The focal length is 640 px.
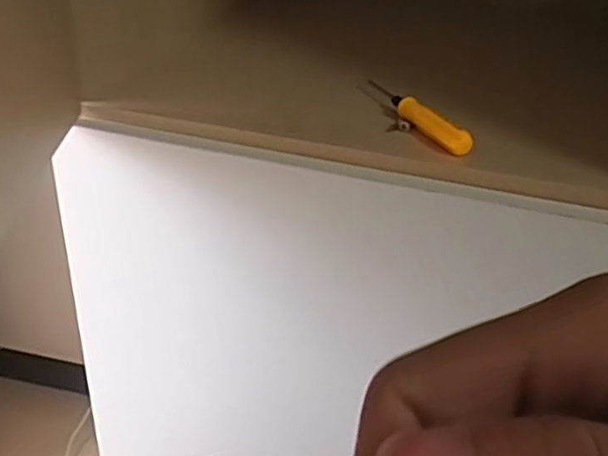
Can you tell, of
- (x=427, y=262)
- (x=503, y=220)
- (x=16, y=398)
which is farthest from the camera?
(x=16, y=398)

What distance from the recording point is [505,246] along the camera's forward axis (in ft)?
1.44

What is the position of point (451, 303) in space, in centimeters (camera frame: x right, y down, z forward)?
(11.2, 5.7, 47.9)

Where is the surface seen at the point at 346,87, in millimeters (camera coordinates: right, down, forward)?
(34, -110, 498)

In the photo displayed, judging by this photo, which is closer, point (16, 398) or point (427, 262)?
point (427, 262)

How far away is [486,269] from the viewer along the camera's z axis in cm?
45.4

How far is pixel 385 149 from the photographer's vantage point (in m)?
0.39

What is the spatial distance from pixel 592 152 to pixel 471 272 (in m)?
0.22

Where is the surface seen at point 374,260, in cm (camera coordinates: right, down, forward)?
(5.3, 2.4, 47.3)

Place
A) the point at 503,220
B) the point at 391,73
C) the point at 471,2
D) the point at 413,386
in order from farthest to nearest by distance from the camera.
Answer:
the point at 391,73, the point at 471,2, the point at 503,220, the point at 413,386

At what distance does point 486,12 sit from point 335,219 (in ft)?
1.50

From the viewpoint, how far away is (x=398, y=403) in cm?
11.5

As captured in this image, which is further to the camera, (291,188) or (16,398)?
(16,398)

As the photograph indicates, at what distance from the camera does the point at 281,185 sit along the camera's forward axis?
1.460 ft

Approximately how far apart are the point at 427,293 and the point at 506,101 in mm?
341

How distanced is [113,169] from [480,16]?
54.1cm

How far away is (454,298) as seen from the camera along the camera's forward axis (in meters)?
0.48

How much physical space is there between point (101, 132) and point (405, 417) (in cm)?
35.2

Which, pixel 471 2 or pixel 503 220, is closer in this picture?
pixel 503 220

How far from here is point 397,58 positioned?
2.864ft

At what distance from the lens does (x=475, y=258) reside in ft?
1.49

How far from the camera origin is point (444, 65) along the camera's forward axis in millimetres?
819

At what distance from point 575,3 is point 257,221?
473mm
